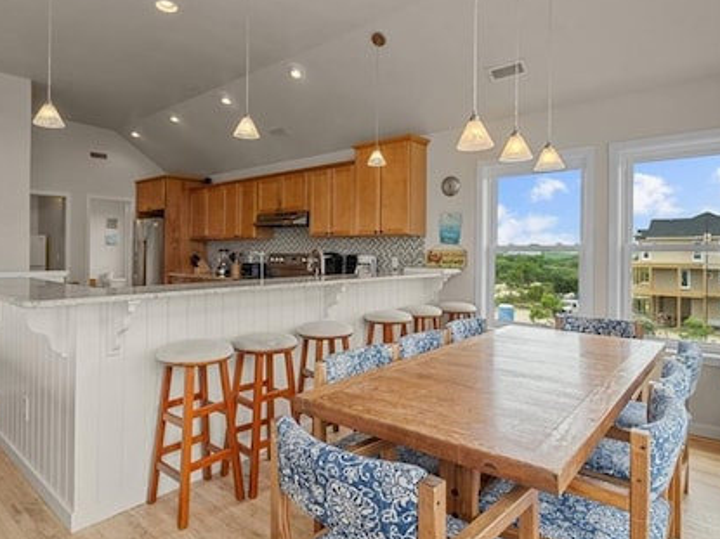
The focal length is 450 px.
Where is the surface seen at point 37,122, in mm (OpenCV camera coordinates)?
(-1885, -862, 2565)

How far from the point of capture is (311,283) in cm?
298

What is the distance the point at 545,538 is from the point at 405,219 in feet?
11.8

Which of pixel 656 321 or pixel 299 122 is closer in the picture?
pixel 656 321

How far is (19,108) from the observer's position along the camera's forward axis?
4390mm

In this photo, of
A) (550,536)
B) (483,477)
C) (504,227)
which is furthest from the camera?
(504,227)

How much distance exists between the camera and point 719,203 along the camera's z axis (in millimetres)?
3447

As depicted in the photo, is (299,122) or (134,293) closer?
(134,293)

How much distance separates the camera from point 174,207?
697 centimetres

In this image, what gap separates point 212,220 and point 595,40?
551cm

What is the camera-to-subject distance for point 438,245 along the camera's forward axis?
16.0 ft

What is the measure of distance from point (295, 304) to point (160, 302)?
1.03m

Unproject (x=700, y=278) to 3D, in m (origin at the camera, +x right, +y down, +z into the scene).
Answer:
(2.64, 0.06, 3.56)

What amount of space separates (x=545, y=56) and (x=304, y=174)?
10.1 feet

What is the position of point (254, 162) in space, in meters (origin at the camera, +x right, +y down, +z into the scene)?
(-1.56, -1.59, 6.56)

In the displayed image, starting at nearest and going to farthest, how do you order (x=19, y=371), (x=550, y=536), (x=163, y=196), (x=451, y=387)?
(x=550, y=536)
(x=451, y=387)
(x=19, y=371)
(x=163, y=196)

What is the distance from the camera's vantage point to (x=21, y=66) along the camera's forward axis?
4188mm

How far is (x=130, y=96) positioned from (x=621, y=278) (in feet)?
18.3

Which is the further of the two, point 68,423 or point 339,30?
point 339,30

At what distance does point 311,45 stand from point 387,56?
27.4 inches

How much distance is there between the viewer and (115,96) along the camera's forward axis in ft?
17.2

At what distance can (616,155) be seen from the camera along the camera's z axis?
377 cm

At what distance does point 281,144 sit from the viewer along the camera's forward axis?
5.91m
